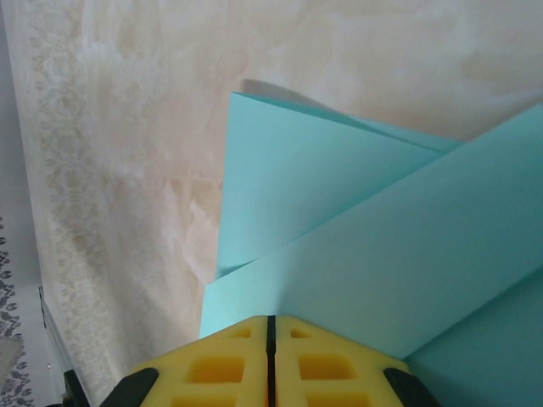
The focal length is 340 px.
Please tell me the depth of the surface at (14,66) as seen from the camera. I need it in mm.

Its depth is about 414 mm.

Need depth of the surface at (170,214) from the camera. I need it in mm.

Around 142 mm.

Is the surface at (106,25) less than 400 mm from the camera?

yes

At what distance from the camera does the surface at (330,360) appear, in mm?

About 70 mm.

Of the surface at (129,303) and the surface at (494,136), which lies nearer to the camera?

The closer one is the surface at (494,136).

Estimate depth: the surface at (361,221). I need it in mm.

It's about 68 mm away.

